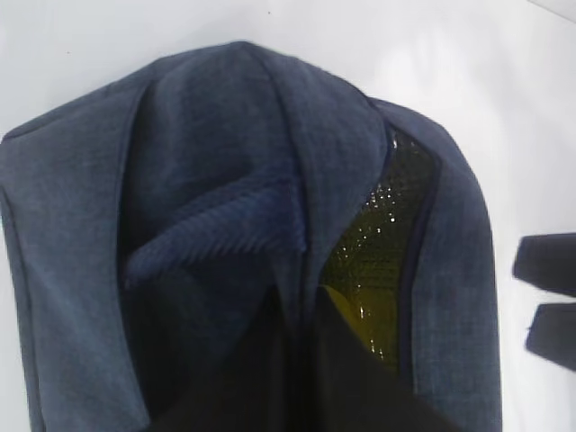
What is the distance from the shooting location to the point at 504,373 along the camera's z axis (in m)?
0.445

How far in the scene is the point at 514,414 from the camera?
1.471 feet

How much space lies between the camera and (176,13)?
306 mm

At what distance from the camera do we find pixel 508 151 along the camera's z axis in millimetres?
477

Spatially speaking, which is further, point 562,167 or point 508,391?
point 562,167

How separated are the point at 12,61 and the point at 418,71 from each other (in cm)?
32.6

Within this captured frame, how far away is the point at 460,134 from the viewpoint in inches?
17.38

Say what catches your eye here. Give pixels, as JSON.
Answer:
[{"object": "lemon", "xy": [346, 310]}]

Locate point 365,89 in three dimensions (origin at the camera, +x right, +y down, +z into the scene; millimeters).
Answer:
(67, -97, 383)

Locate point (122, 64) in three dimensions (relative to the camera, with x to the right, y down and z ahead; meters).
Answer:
(-0.106, -0.088, 0.286)

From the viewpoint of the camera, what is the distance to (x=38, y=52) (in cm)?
26.3

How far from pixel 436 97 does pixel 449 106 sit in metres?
0.018

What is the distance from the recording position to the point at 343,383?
0.073m

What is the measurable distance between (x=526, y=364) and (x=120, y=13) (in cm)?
49.0

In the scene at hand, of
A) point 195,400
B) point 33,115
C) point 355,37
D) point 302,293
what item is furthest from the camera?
point 355,37

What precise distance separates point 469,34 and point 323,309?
44.8 cm

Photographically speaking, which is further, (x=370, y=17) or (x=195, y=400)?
(x=370, y=17)

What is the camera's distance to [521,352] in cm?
46.1
